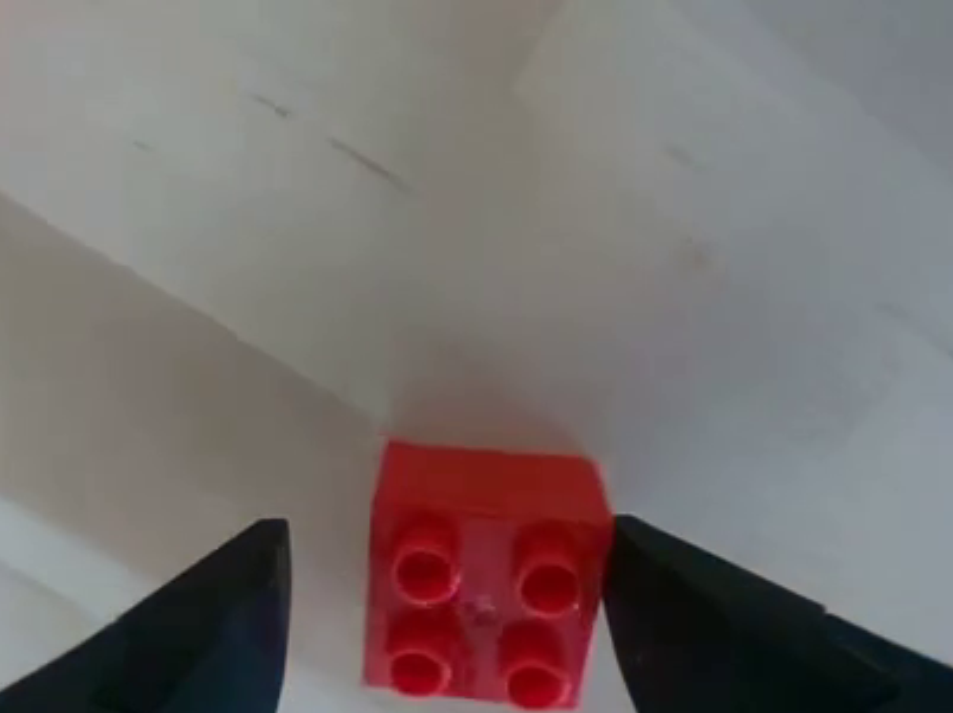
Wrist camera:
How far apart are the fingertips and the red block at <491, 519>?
The red block at <491, 519> is 11 mm away.
